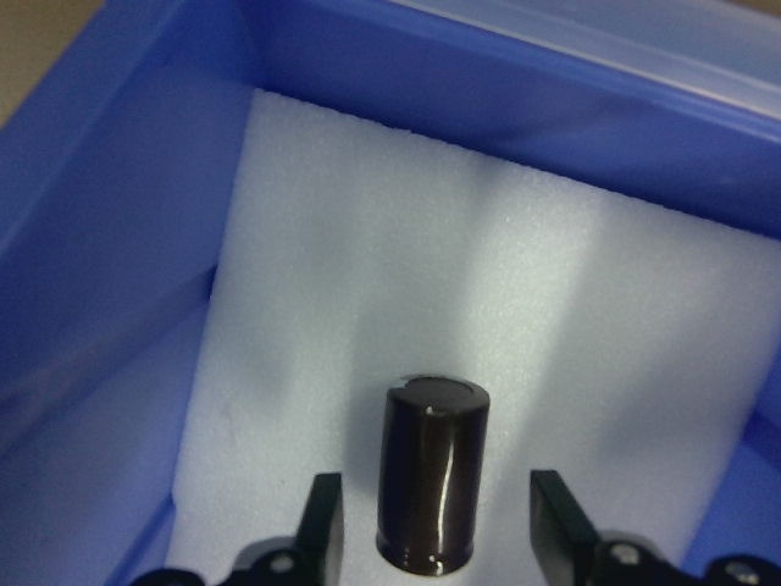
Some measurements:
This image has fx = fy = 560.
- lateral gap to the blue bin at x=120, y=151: 6 centimeters to the left
